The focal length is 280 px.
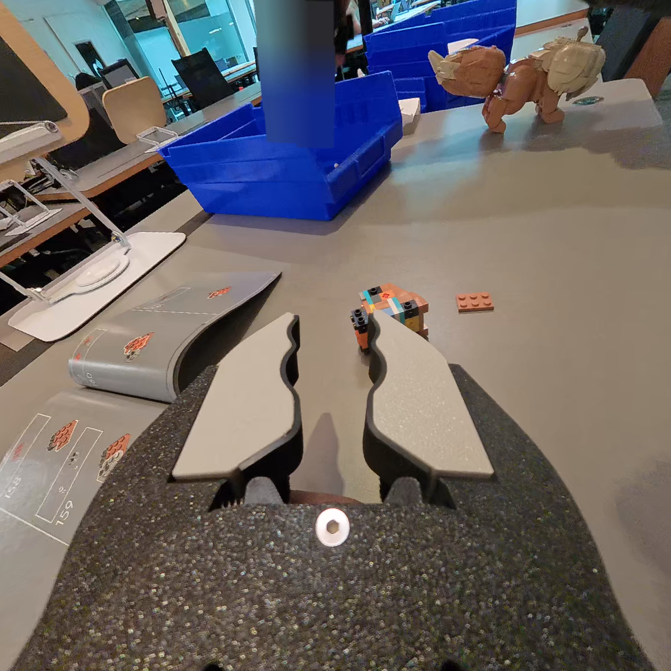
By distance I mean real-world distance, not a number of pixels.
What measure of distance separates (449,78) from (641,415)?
0.453 m

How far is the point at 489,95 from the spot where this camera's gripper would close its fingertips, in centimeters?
45.4

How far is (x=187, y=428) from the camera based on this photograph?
72 mm

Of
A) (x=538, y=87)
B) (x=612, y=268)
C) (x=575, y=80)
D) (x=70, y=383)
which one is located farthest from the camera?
(x=538, y=87)

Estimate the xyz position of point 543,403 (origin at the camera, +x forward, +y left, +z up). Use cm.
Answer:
(15.8, -11.7, -3.8)

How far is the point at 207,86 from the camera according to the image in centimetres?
248.9

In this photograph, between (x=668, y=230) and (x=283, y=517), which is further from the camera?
(x=668, y=230)

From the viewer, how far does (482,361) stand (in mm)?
183

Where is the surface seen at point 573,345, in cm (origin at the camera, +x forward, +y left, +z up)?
(17.6, -14.9, -0.6)

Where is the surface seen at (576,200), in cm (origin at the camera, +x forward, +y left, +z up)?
(26.7, -22.9, 12.8)

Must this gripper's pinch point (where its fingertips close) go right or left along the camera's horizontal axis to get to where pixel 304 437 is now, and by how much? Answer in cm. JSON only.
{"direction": "left", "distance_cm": 1.9}

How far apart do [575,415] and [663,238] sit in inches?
6.99

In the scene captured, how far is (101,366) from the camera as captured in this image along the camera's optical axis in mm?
225

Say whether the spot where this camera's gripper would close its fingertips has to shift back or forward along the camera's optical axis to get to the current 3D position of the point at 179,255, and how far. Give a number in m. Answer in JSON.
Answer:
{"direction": "forward", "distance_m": 0.259}

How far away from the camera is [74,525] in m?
0.166

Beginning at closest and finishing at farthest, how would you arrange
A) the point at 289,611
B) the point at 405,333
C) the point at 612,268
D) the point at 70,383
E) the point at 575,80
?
the point at 289,611 < the point at 405,333 < the point at 612,268 < the point at 70,383 < the point at 575,80

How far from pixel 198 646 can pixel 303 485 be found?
0.425 ft

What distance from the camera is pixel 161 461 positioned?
0.213 feet

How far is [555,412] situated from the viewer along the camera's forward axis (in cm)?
15.3

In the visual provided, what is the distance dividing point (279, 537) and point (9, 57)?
1.993 feet

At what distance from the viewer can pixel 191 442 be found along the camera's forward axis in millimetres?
69

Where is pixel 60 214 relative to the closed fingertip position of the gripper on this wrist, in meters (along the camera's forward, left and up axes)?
(1.187, 1.301, 0.565)

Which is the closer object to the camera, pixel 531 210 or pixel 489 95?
pixel 531 210

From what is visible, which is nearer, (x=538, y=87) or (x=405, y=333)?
(x=405, y=333)

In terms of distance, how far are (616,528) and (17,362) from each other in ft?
1.710

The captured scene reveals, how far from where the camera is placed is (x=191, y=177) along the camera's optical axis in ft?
1.400

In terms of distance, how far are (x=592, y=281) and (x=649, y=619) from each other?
0.189 metres
